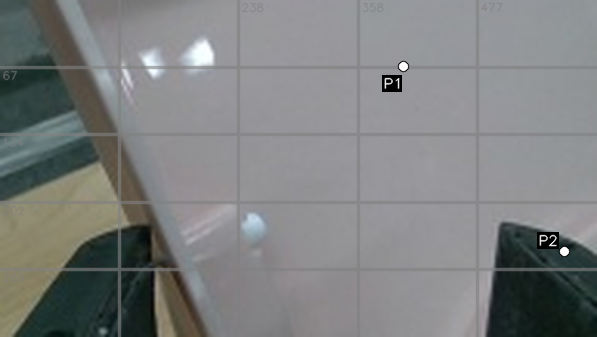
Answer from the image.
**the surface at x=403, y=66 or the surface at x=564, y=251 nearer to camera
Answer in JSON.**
{"answer": "surface at x=564, y=251"}

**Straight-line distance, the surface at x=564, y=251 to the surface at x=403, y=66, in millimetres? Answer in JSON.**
{"answer_mm": 98}

